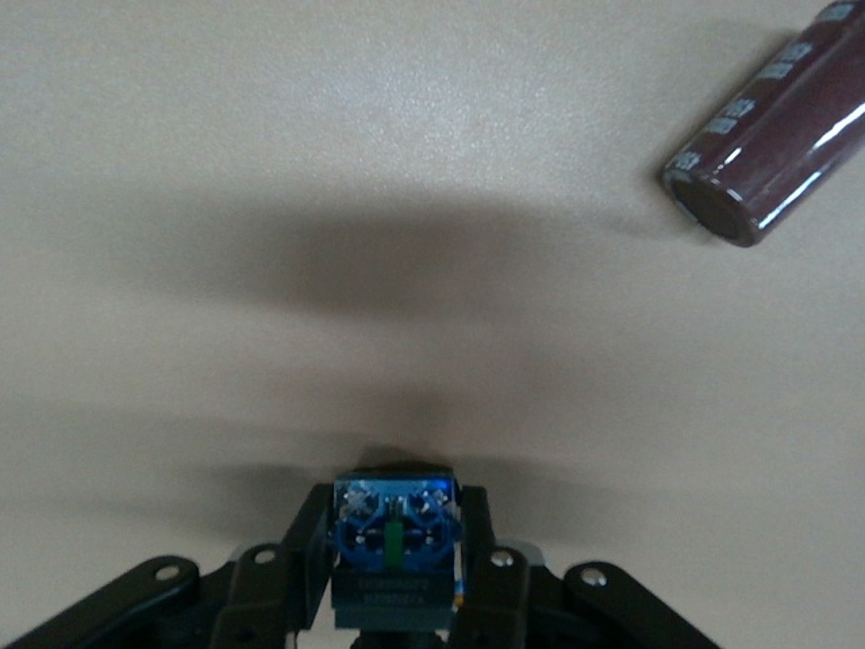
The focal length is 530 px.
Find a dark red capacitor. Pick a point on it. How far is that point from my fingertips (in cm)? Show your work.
Where the fingertips would meet: at (401, 517), depth: about 16.4 cm
Dark red capacitor: at (771, 150), depth: about 11.8 cm
Forward = object depth - fingertip depth = 11.8 - 16.4 = -4.6 cm
Right of the fingertips: about 8.7 cm
Down from the fingertips: about -10.0 cm
Distance = sqrt(forward^2 + right^2 + down^2) = sqrt((-4.6)^2 + 8.7^2 + (-10.0)^2) = 14.0 cm
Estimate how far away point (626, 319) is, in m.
0.15
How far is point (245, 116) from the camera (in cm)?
14.2
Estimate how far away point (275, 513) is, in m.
0.17
